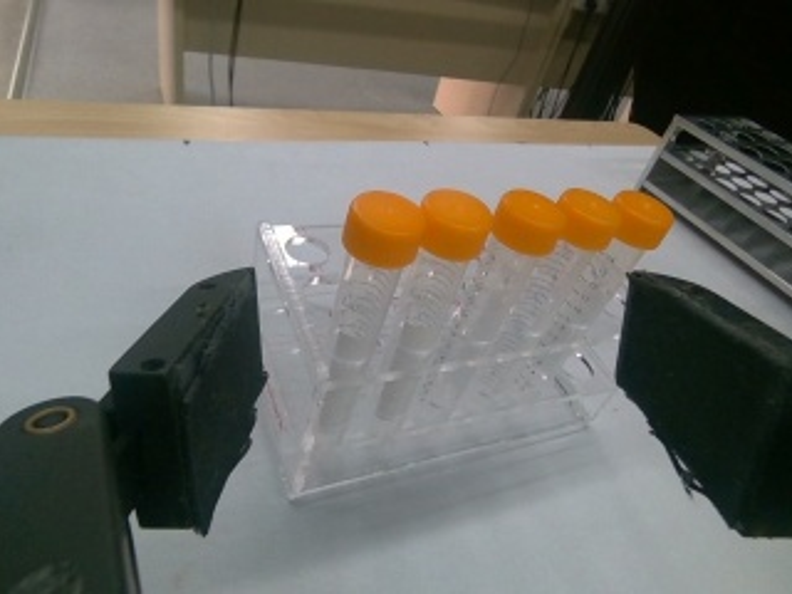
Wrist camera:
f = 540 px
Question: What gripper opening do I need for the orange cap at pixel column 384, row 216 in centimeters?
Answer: 1.9

